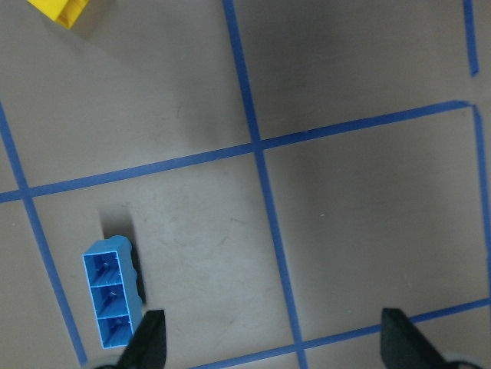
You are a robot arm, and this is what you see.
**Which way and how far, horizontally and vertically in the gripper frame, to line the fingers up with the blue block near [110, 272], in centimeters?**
14.9 to the left and 4.9 down

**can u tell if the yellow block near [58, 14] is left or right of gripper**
left

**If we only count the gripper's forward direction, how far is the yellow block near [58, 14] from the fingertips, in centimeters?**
16.3

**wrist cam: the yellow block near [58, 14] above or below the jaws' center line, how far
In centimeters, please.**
18.6 up

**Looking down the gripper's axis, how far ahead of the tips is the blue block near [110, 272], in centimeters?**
18.4

